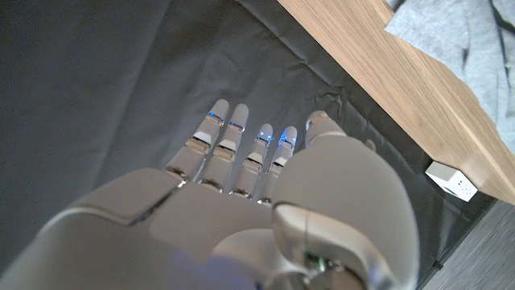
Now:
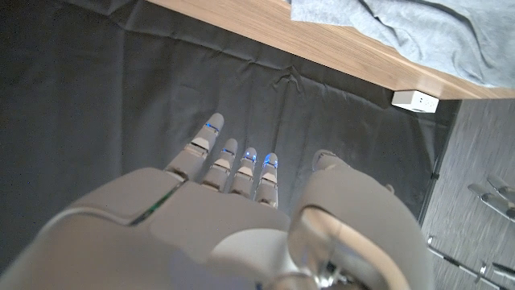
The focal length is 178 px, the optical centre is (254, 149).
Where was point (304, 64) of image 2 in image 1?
[356, 91]
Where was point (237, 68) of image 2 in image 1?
[287, 63]
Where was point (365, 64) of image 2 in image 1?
[423, 120]
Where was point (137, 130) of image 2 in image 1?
[157, 79]
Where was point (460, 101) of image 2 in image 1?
[495, 201]
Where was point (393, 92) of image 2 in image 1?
[431, 160]
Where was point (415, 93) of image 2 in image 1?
[457, 173]
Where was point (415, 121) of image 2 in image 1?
[440, 199]
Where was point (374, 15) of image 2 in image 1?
[506, 64]
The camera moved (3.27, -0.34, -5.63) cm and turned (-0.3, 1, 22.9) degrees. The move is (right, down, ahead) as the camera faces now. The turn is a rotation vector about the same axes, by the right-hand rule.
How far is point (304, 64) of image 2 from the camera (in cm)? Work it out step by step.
In image 1: (356, 91)
Lens distortion: small, but non-square pixels can throw off triangulation
Estimated depth ≈ 50.8 cm
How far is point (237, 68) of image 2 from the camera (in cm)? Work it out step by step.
In image 1: (287, 63)
Lens distortion: small, but non-square pixels can throw off triangulation
Estimated depth ≈ 44.5 cm
